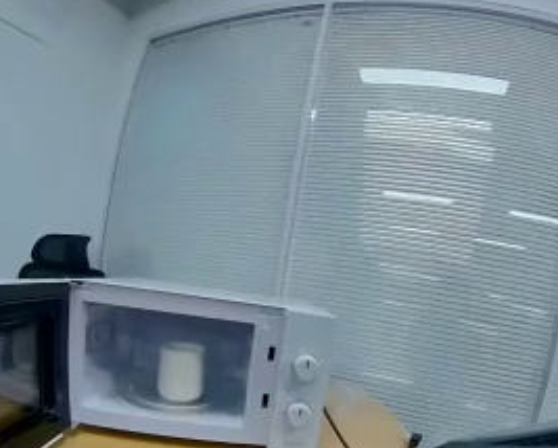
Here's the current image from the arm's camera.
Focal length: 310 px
Input: Where along the depth axis is the spot at (389, 178), counting from the camera? I need it in m.
Output: It's roughly 1.24 m from the lens.
Input: Give the depth of the spot at (347, 86) relative to the camera. I need it in m.
Output: Looks like 1.41 m.
Input: Of the spot at (95, 371) and the spot at (510, 319), which sits deeper in the scene?
Output: Farther: the spot at (510, 319)
Input: So how far away from us is the spot at (498, 409) in this picture? I need it in m.
Output: It's about 0.85 m away.
Input: I want to know how far the spot at (454, 112) is from the camera. I need it in m.
Output: I'd estimate 1.21 m.
Input: Can you tell how far the spot at (446, 72) is from the camera? I need it in m.
Output: The camera is 1.26 m from the spot at (446, 72).
Input: What is the true 3D distance from the spot at (347, 86) to the spot at (389, 178)? I need it in m.
Output: Estimated: 0.48 m.
Input: dist the spot at (95, 371) to the spot at (498, 409)? I need it in m.
Output: roughly 1.29 m
